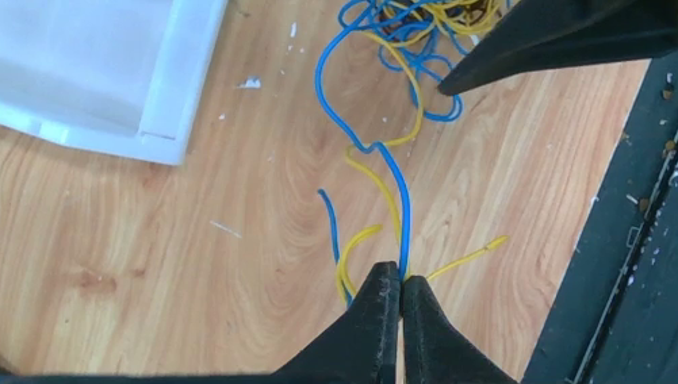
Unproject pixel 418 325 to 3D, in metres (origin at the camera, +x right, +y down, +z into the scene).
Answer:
(0.014, 0.023, 0.100)

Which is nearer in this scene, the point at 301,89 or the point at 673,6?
the point at 673,6

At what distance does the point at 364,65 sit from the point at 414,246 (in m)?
0.12

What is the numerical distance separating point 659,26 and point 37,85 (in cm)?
36.9

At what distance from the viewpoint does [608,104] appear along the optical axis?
1.121 ft

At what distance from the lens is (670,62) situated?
13.46 inches

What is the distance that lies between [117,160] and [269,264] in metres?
0.12

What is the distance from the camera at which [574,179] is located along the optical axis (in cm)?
34.8

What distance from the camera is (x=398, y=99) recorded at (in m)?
0.36

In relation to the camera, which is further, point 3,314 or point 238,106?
point 3,314

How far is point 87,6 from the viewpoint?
38.8 cm

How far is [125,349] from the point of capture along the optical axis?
0.40 meters

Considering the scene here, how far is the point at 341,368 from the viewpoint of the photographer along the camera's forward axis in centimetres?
8.3

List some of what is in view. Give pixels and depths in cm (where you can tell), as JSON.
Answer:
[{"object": "worktop", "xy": [23, 230], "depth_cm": 40.7}, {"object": "blue cable", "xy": [403, 196]}]

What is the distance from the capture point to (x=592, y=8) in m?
0.13

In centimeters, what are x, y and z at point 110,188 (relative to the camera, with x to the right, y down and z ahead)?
(-14.7, -0.2, 39.6)

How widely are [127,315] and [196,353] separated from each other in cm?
5.2
